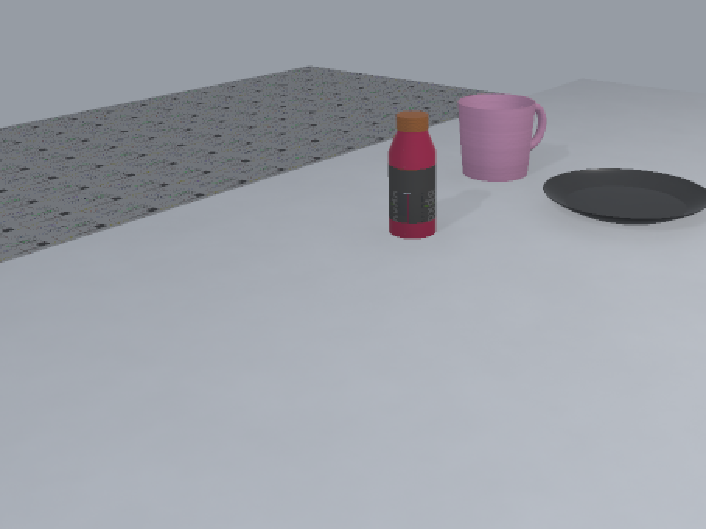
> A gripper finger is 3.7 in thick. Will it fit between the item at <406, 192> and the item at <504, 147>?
yes
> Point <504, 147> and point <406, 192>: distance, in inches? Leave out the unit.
8.0
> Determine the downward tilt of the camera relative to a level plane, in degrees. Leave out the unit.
22
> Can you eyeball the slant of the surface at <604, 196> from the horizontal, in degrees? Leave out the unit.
0
